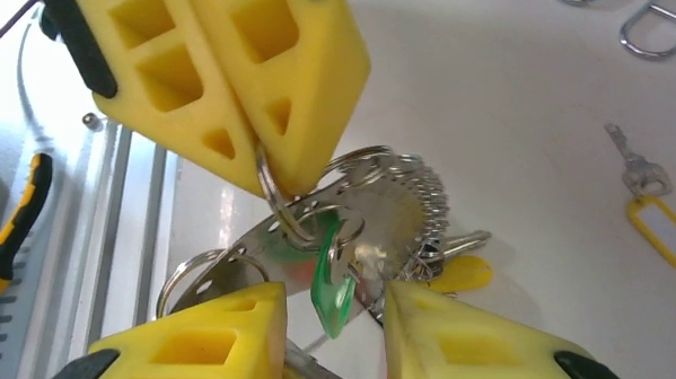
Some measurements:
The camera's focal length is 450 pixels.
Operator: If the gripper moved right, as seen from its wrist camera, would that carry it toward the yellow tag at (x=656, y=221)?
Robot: yes
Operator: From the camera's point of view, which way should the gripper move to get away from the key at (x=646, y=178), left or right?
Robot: left
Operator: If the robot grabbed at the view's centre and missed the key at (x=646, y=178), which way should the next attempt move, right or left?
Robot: right
